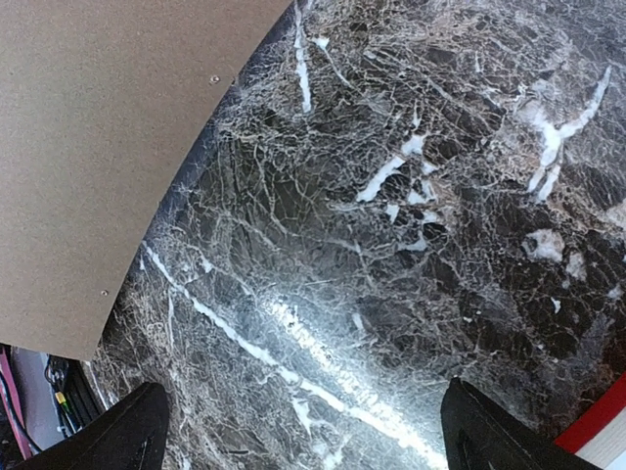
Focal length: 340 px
> How much distance separates the camera from point 388,446? (in centimeters) Just the number.
12.5
> Please identify which of point 330,114 and point 566,402 is nearest the camera.
point 566,402
> What depth does the camera see point 541,205 at? (in centimeters) Just the number.
10.3
> Does point 155,260 appear deeper in the image than point 462,159?
yes
